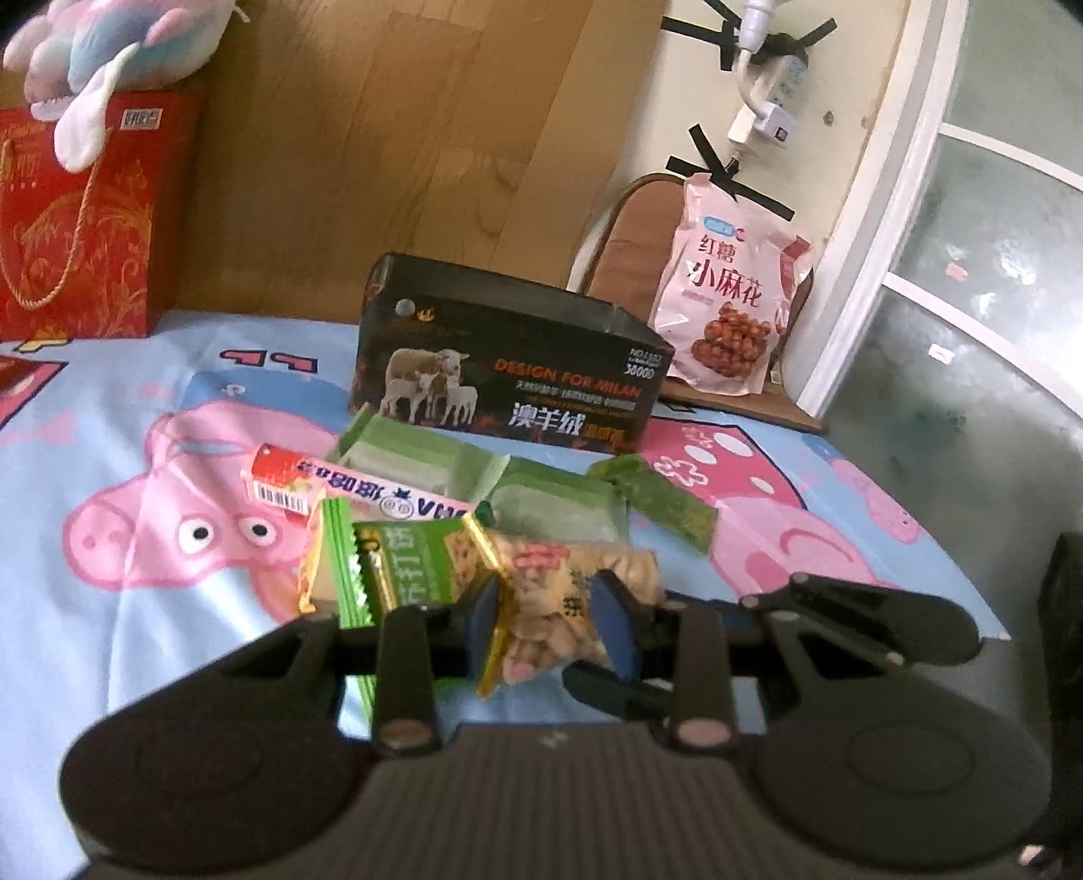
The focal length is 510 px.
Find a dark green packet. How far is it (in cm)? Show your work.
Pixel: (657, 501)
Opposite edges: (603, 459), (712, 537)
Size in pixels = √((712 − 603)² + (537 − 459)²) = 134 px
Real size ≈ 8.5 cm
Depth = focal length × real size / size in pixels = 510 × 8.5 / 134 = 32.4 cm
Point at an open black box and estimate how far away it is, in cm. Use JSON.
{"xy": [508, 380], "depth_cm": 30.3}
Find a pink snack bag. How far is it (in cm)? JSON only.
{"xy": [732, 305], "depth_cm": 50.3}
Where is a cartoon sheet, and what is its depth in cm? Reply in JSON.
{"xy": [136, 434], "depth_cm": 20.0}
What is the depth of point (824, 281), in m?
0.66
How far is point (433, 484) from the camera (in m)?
0.22
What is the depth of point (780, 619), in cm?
8.8
